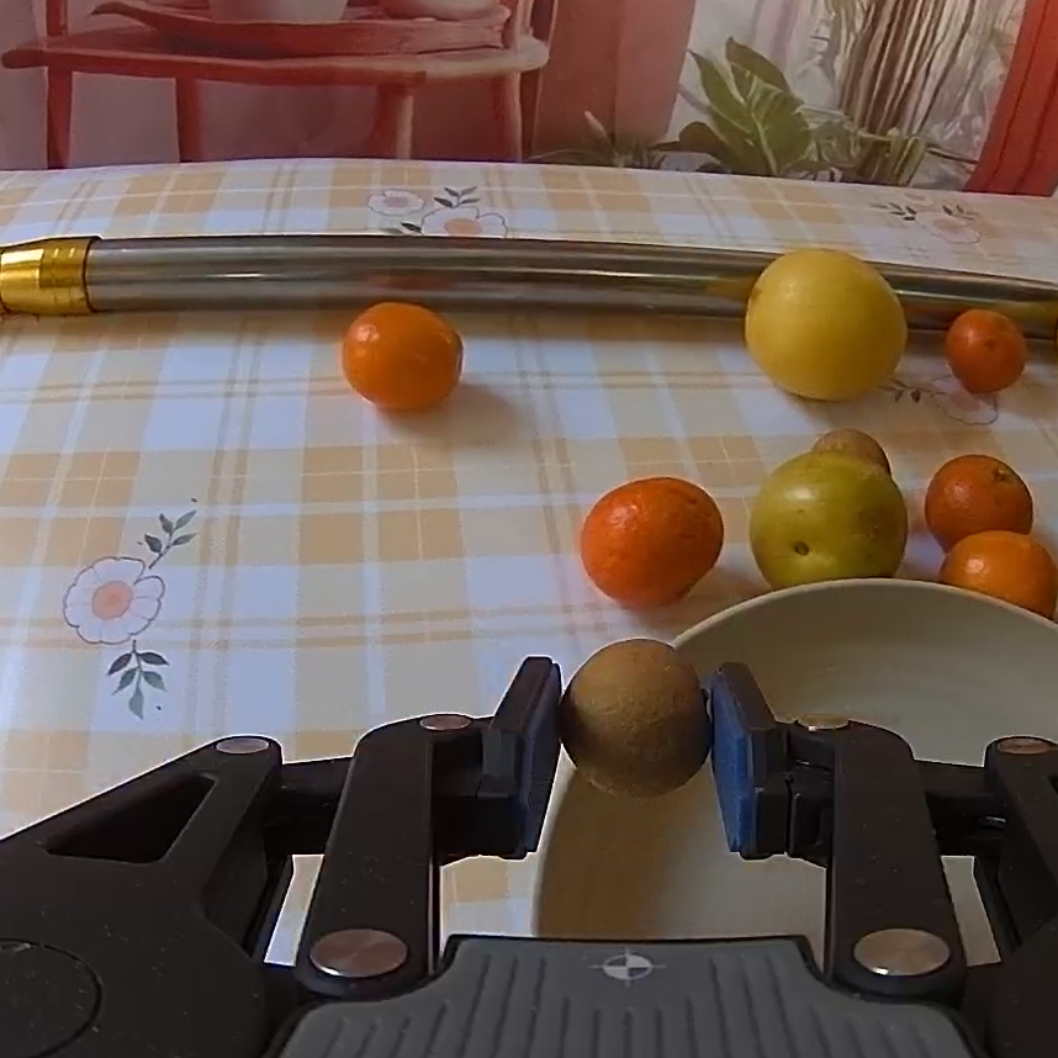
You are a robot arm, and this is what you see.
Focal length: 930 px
Cutting the print down the middle and keeping only the right piece, would you still have most of the shallow cream ceramic plate at [943, 666]?
=> yes
Assuming grippers parked at each side edge of the image and the closer one picks things up, will the left gripper pick up the shallow cream ceramic plate at [943, 666]?
=> no
